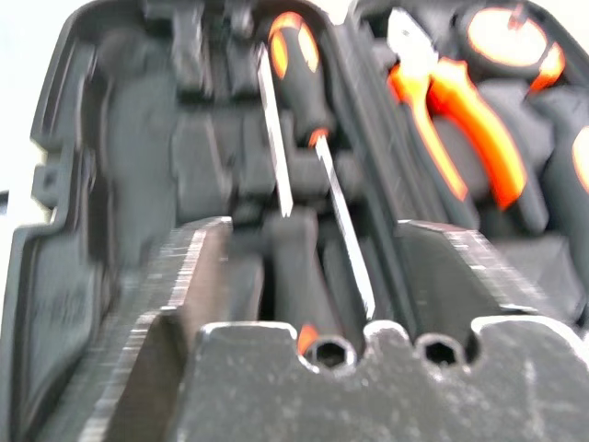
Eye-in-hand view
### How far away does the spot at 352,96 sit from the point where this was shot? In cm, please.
18.0 centimetres

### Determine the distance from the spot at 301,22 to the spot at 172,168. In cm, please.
11.9 centimetres

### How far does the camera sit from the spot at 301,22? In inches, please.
8.3 inches

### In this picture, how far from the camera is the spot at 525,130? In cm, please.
18.4 centimetres

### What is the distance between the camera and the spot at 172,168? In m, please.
0.160 metres

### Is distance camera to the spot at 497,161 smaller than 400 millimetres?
yep

